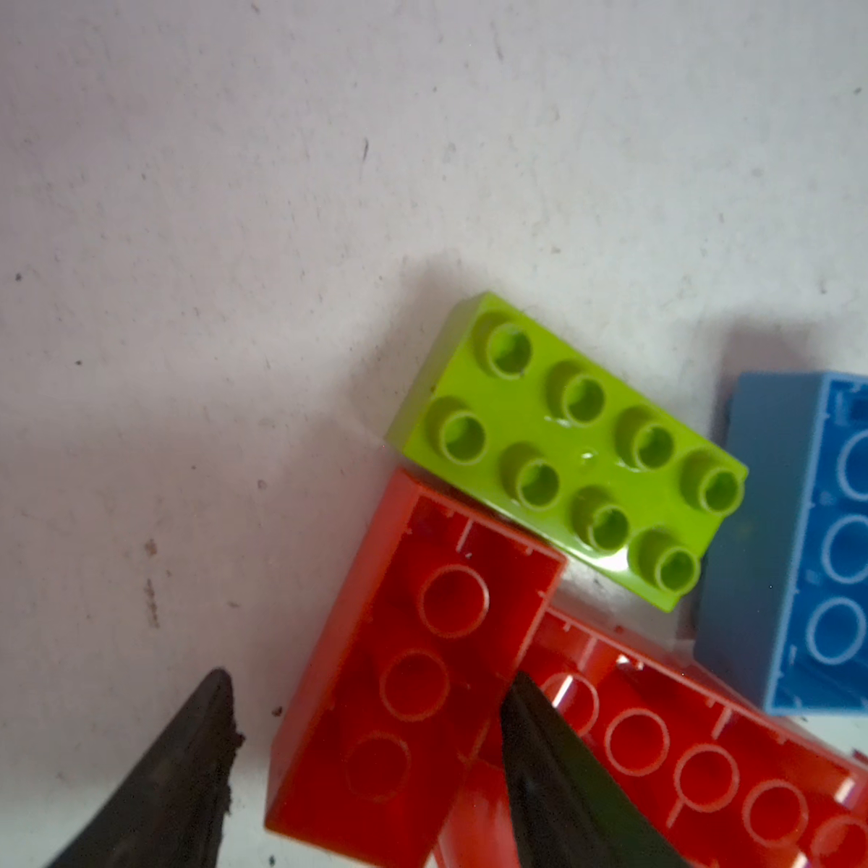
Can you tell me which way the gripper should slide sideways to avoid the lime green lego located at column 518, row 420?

Left

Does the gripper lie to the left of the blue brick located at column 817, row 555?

Yes

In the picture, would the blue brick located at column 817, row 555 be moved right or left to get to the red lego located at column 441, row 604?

Left

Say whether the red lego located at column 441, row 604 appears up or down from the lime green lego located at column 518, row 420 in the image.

Down

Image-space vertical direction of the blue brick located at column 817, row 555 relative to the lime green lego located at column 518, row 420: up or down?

Down

